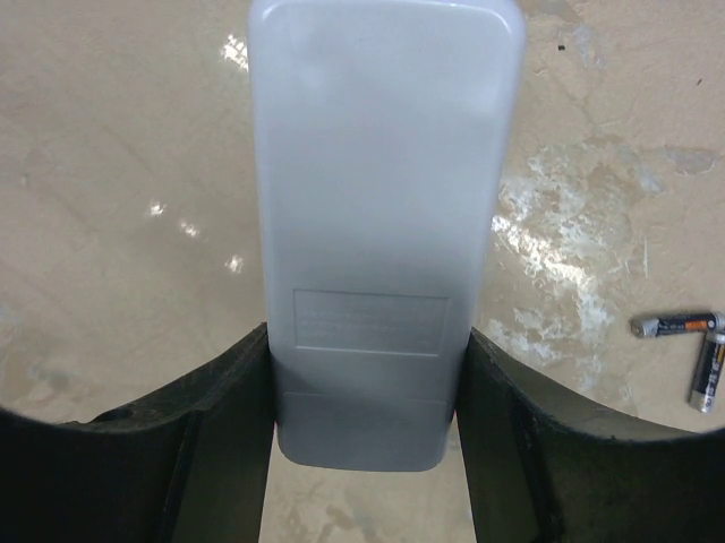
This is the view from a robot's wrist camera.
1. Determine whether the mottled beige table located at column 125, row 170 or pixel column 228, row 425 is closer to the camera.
pixel column 228, row 425
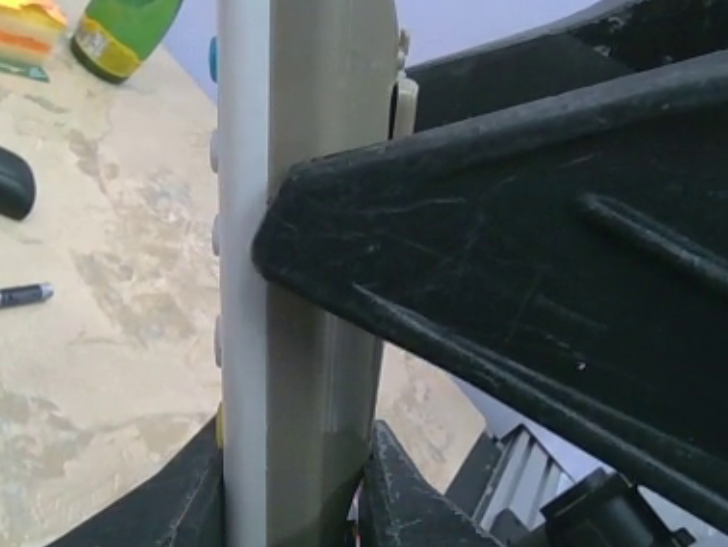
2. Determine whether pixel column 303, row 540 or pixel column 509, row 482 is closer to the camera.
pixel column 303, row 540
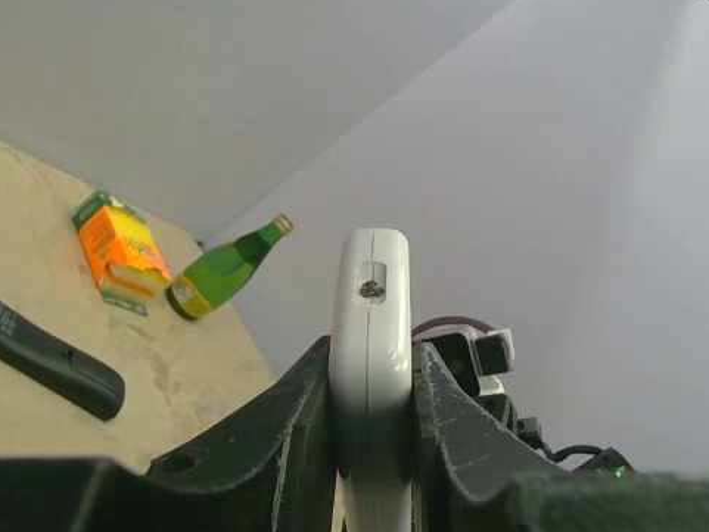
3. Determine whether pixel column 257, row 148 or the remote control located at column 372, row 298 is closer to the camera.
the remote control located at column 372, row 298
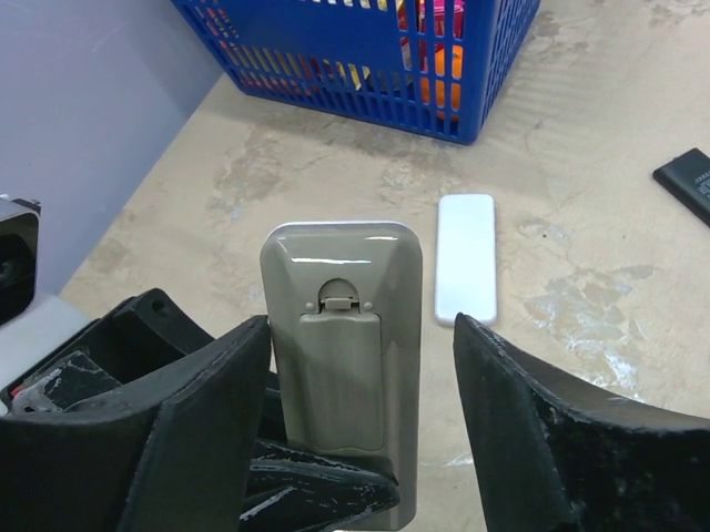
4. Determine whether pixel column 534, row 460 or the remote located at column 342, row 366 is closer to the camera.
pixel column 534, row 460
